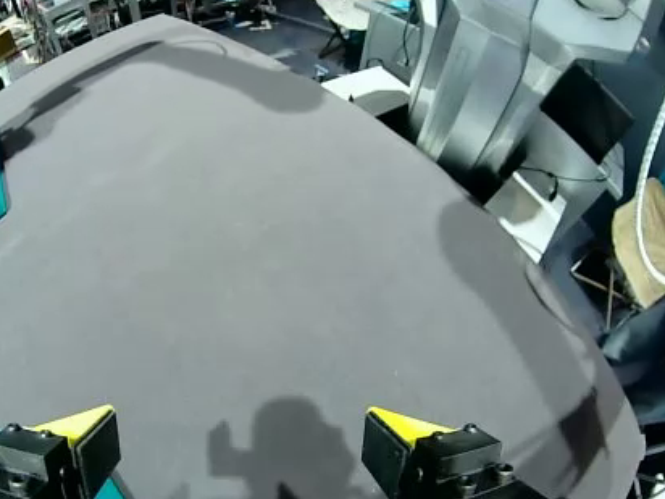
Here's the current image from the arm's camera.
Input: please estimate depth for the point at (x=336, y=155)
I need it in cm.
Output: 51.2
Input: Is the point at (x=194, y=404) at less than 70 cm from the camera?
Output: Yes.
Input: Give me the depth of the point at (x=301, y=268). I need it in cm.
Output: 39.5
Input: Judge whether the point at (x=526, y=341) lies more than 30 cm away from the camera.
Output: Yes.
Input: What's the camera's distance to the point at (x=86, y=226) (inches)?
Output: 14.6
